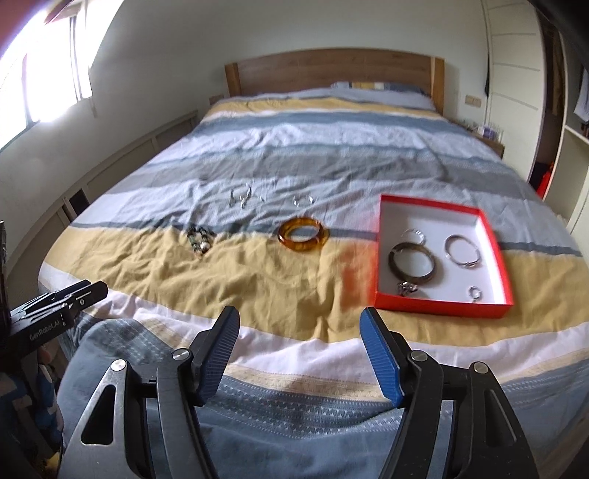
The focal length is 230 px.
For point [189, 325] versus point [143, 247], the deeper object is point [143, 247].
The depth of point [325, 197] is 45.0 centimetres.
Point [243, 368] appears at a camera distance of 22.3 centimetres.
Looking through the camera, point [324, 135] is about 77.0 centimetres away.
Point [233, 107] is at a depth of 133.0 centimetres.
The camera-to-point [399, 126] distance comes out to 83.2 centimetres.
